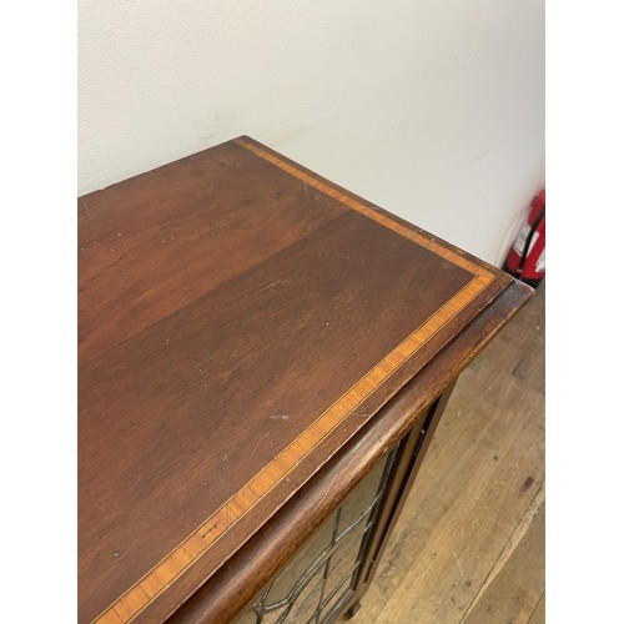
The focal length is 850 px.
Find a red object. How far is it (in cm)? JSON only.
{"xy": [529, 246], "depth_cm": 329.2}
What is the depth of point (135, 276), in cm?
144.3
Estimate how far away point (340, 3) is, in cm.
178.4
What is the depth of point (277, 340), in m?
1.395
